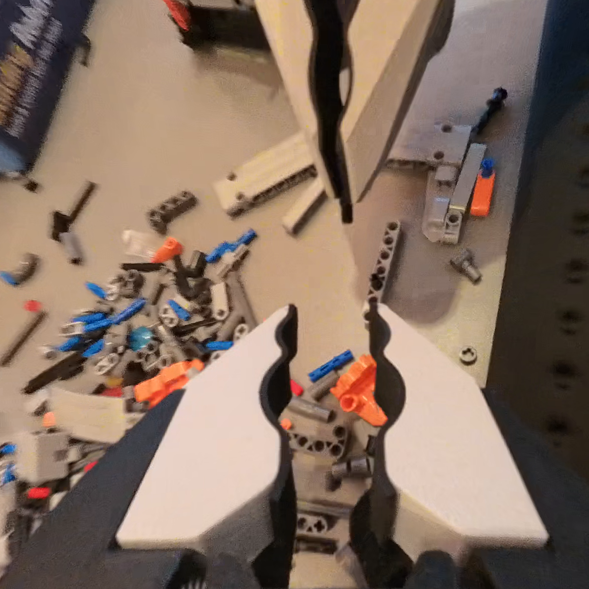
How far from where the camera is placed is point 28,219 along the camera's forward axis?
0.319 metres

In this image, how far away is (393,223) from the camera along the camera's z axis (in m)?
0.201

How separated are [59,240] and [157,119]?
0.107m

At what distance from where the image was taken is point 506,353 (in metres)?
0.149

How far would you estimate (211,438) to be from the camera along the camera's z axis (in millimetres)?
79

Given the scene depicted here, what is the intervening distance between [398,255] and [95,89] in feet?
0.938

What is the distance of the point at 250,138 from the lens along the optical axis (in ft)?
0.885

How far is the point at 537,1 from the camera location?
0.230m

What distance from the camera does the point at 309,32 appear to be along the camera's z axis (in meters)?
0.131

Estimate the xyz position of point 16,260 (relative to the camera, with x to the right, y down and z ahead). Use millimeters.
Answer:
(-192, -18, 307)

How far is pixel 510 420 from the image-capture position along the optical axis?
7.6 cm

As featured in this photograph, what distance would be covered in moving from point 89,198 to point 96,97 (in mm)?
92

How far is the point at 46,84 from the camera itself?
1.155ft

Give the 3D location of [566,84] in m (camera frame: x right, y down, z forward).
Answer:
(0.124, -0.092, 0.181)

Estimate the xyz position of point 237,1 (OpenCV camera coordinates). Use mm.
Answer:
(-28, -162, 257)
